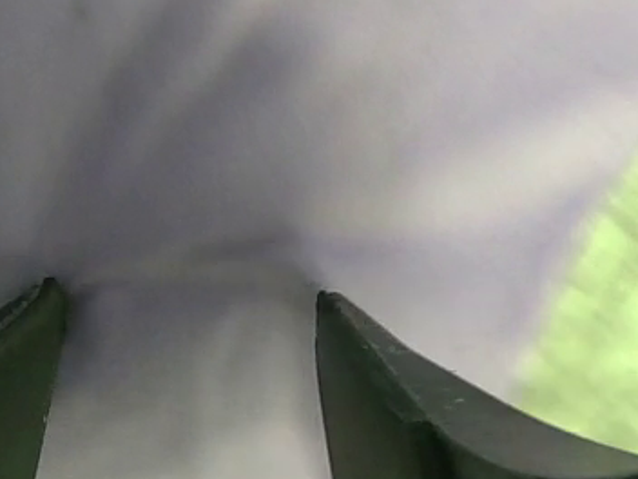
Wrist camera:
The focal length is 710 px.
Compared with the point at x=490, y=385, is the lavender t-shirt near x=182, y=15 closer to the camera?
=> Yes
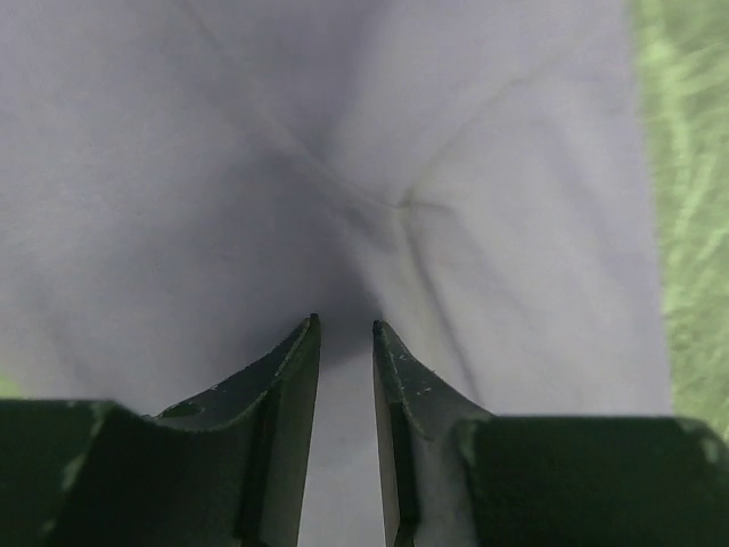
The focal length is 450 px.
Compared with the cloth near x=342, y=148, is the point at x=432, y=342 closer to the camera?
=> No
